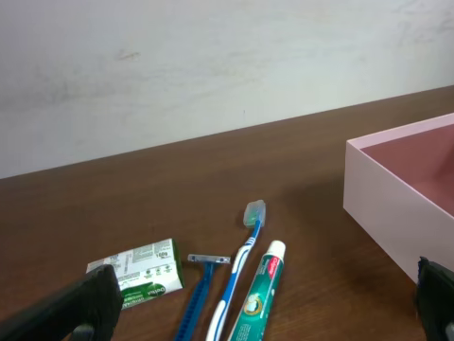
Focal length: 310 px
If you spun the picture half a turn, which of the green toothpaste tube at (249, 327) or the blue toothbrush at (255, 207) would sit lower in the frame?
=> the blue toothbrush
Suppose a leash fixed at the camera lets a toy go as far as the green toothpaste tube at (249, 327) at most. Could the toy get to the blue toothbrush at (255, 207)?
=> no
